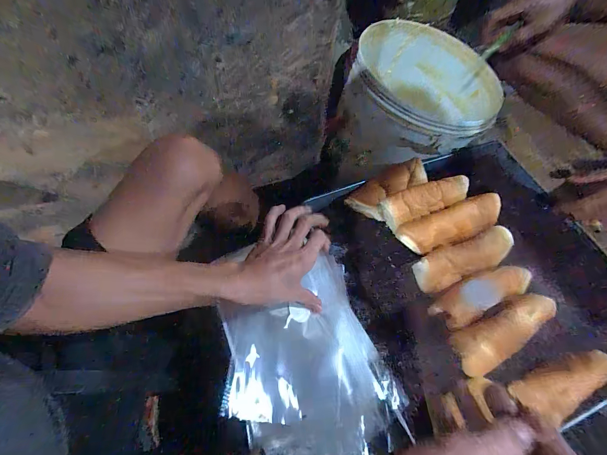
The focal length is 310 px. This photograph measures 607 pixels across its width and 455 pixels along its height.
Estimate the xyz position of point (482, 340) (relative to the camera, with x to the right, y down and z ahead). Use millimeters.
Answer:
(232, 147, 405)

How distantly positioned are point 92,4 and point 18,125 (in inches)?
9.98

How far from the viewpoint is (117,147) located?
509mm

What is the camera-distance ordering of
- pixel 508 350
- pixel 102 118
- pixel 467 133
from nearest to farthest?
pixel 508 350, pixel 102 118, pixel 467 133

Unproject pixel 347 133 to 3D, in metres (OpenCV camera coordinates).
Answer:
(0.085, -0.181, 0.599)

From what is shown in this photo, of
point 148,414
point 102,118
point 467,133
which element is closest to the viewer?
point 148,414

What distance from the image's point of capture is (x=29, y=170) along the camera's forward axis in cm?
52.2

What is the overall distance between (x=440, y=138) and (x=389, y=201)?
0.15m

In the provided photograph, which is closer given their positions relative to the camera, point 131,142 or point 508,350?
point 508,350

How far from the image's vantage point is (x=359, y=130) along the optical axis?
1.906 feet

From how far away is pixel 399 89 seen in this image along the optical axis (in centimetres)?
74.7

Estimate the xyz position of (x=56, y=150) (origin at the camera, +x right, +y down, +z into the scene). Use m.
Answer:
(-0.391, -0.122, 0.495)

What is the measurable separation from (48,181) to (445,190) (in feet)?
2.21

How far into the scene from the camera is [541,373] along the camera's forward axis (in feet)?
1.34

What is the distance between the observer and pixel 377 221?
548 millimetres

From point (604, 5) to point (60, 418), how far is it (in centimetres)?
92.2

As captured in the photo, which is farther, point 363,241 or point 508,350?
point 363,241

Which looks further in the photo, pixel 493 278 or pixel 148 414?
pixel 493 278

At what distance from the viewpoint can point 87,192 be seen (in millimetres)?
580

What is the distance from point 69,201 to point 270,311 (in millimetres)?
462

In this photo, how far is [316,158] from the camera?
635 mm

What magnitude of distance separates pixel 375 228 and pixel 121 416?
432mm

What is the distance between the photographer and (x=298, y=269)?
1.240 feet
